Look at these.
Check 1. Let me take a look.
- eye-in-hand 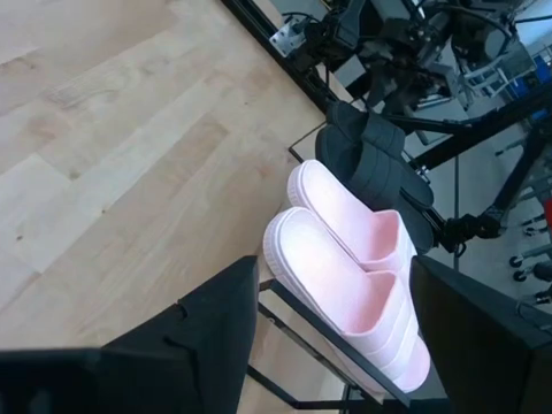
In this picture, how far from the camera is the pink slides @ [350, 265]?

40.6cm.

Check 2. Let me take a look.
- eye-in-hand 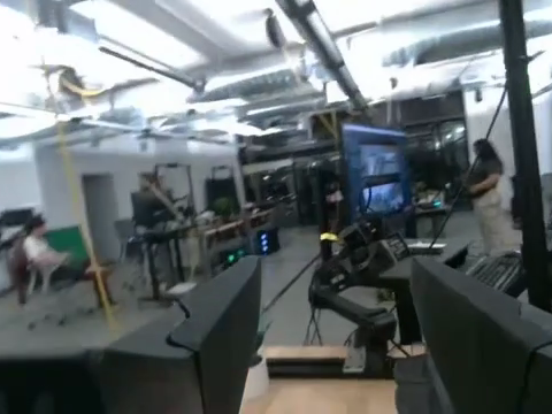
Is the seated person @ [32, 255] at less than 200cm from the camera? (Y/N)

N.

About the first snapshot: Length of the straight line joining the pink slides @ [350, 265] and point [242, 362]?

33.2cm.

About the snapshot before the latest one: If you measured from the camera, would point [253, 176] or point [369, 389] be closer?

Point [369, 389].

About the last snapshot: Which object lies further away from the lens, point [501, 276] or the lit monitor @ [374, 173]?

The lit monitor @ [374, 173].

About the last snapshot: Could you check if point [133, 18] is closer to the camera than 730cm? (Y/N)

Y.

